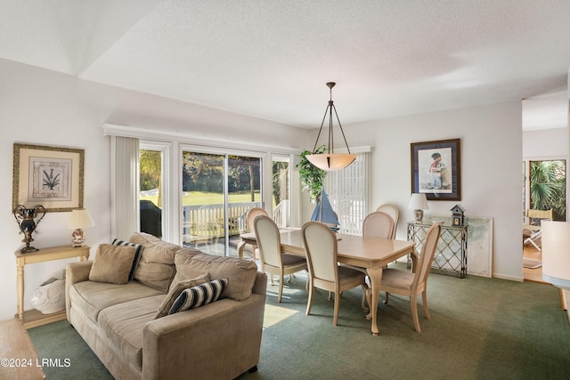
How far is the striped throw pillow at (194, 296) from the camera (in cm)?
194.9
